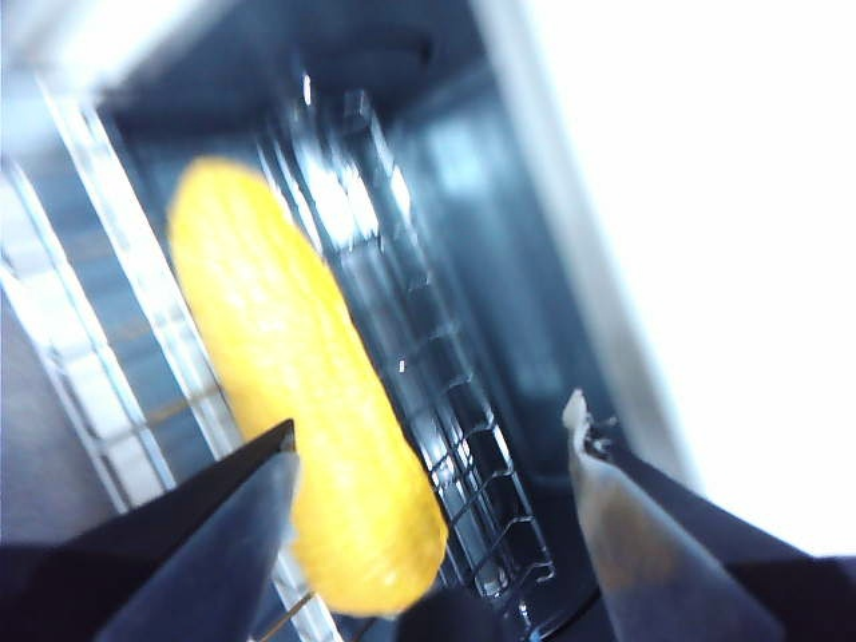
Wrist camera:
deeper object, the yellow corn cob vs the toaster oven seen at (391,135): The toaster oven
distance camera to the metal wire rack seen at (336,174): 0.294 m
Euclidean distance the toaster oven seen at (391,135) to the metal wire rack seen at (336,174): 0.046 m
